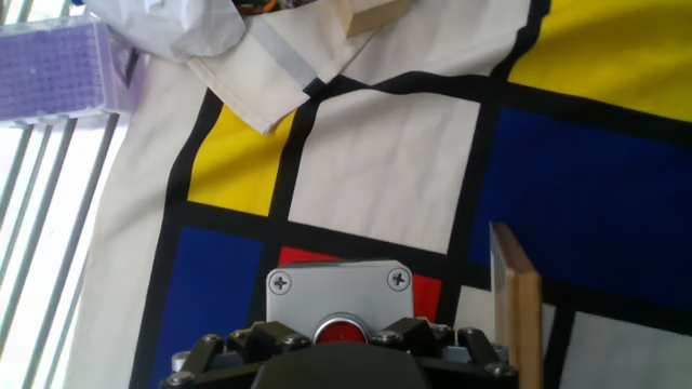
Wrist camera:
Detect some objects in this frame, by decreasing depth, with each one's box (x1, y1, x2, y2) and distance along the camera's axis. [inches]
white plastic bag: [83, 0, 245, 62], 17.6 in
purple plastic box: [0, 16, 144, 125], 17.3 in
wooden block: [491, 224, 543, 389], 9.7 in

